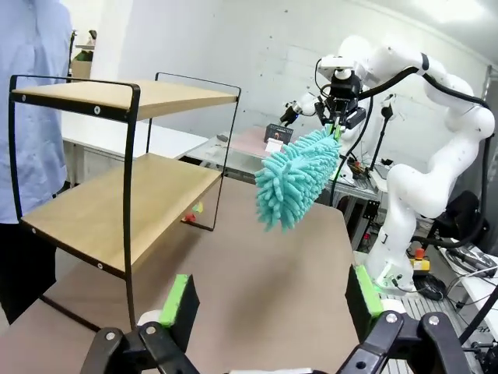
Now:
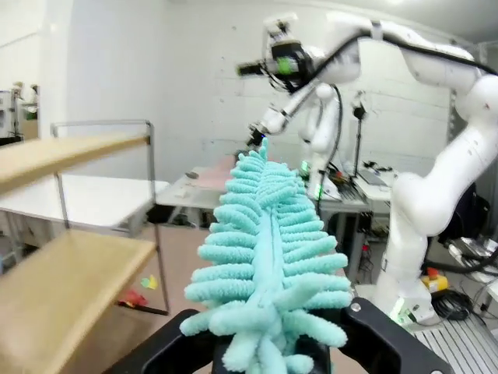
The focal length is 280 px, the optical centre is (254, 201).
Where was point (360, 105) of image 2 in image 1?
[389, 105]
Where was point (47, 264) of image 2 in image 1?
[139, 171]
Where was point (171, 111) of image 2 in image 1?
[211, 75]
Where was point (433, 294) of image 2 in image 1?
[415, 271]
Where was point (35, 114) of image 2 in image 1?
[89, 56]
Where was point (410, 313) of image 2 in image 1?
[394, 279]
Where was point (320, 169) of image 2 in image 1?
[341, 154]
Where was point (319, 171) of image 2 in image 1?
[340, 156]
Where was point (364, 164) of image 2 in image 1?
[382, 160]
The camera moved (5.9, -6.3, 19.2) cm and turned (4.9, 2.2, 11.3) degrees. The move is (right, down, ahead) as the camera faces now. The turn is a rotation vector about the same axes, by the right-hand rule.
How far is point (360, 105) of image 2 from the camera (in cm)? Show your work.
Same point in image 1: (389, 105)
Lens distortion: too large to triangulate
Depth ≈ 191.2 cm
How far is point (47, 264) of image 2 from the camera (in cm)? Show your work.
Same point in image 1: (139, 171)
Lens distortion: too large to triangulate
Depth ≈ 34.5 cm
